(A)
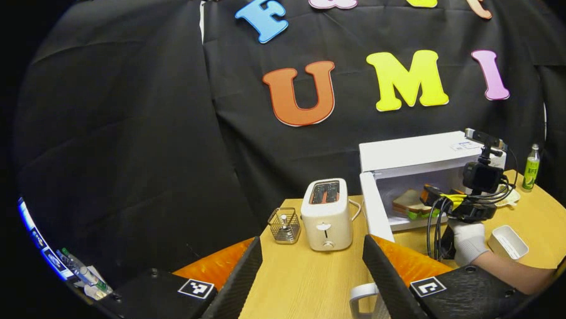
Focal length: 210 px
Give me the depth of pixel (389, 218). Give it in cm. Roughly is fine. 50 centimeters
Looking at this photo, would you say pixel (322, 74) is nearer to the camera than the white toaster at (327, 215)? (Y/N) N
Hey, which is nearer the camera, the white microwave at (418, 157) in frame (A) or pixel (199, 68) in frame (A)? the white microwave at (418, 157) in frame (A)
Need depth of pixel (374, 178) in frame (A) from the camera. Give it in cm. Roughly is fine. 41 centimeters
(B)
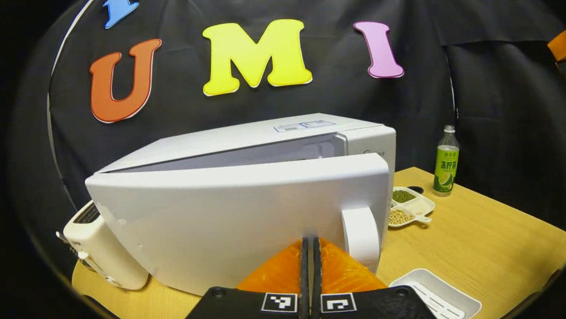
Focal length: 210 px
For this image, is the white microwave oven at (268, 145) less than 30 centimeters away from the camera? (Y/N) Y
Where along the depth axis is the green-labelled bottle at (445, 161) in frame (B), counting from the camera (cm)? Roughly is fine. 36 centimeters
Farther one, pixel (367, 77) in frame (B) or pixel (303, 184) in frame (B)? pixel (367, 77) in frame (B)
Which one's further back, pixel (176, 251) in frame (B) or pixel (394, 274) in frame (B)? pixel (394, 274) in frame (B)
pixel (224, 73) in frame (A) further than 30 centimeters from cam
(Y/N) Y
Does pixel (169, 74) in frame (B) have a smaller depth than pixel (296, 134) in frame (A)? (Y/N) Y
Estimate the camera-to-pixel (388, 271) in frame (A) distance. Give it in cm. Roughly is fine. 8 centimeters
